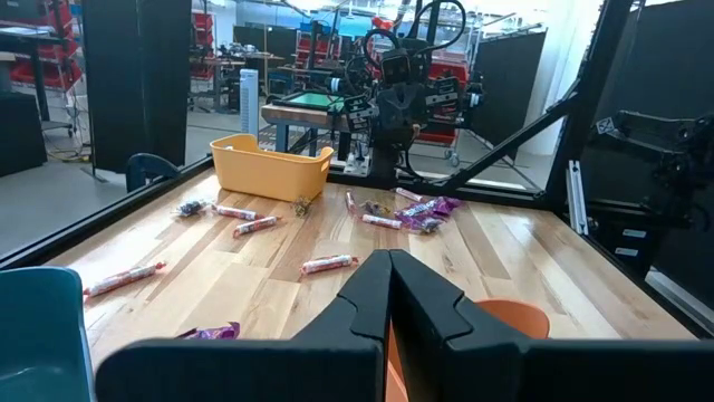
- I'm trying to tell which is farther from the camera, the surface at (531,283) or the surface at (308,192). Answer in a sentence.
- Out of the surface at (531,283) and the surface at (308,192), the one further from the camera is the surface at (308,192).
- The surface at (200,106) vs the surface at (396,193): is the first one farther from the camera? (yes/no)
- yes
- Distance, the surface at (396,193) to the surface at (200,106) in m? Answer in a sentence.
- The distance from the surface at (396,193) to the surface at (200,106) is 5.13 m.
